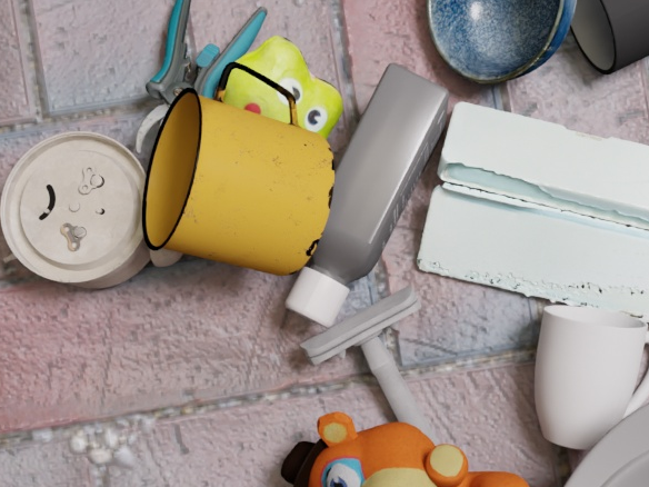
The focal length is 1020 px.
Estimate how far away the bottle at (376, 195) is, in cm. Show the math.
Opposite edges: (426, 78), (306, 319)
True size ≈ 18.5 cm
Apparent size = √((426 - 306)² + (319 - 78)²) = 269 px
Depth = focal length · true size / apparent size = 1020 · 18.5 / 269 = 70.1 cm
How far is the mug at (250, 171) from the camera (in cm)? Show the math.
Opposite edges: (147, 160), (328, 220)
True size ≈ 12.1 cm
Apparent size = √((328 - 147)² + (220 - 160)²) = 191 px
Depth = focal length · true size / apparent size = 1020 · 12.1 / 191 = 64.6 cm
